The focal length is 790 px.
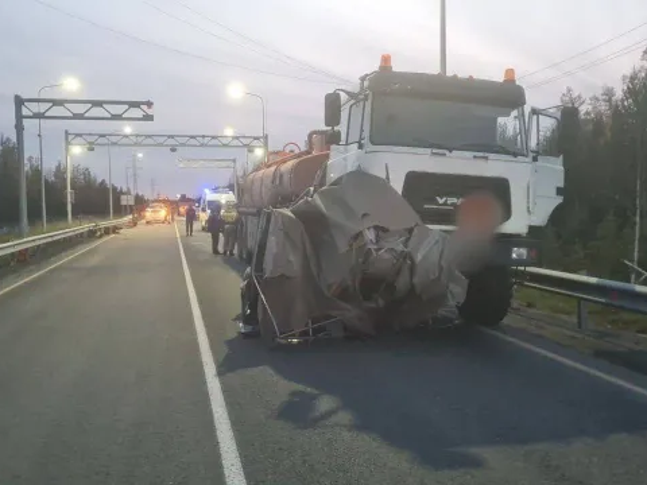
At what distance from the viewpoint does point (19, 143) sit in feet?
117

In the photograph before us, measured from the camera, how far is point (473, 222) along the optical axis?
400 inches

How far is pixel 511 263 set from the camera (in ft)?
32.6

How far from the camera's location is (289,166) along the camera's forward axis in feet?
47.0

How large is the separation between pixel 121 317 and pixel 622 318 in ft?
25.3

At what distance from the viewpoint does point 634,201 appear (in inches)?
1398

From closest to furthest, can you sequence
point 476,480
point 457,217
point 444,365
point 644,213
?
1. point 476,480
2. point 444,365
3. point 457,217
4. point 644,213

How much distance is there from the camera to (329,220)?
905 cm

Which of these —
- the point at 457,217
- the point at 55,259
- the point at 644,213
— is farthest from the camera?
the point at 644,213

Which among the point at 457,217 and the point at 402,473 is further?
the point at 457,217

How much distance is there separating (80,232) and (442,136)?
3121 cm

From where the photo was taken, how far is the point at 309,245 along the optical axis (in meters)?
9.20

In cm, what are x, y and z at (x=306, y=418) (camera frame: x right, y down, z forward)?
(-13, 140, 634)

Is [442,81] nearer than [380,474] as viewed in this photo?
No

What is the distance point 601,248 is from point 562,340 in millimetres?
20898

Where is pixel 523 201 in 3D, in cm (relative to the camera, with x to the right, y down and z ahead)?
(264, -54, 1040)

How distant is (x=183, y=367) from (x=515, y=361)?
354cm

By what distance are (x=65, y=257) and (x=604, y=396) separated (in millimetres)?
22724

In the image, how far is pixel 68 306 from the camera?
13.5m

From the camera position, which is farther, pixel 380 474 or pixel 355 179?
pixel 355 179

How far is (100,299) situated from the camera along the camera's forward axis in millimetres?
14391

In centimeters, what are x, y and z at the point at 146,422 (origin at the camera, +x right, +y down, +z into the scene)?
(-140, 142, 628)

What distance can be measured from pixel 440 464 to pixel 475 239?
5.22m
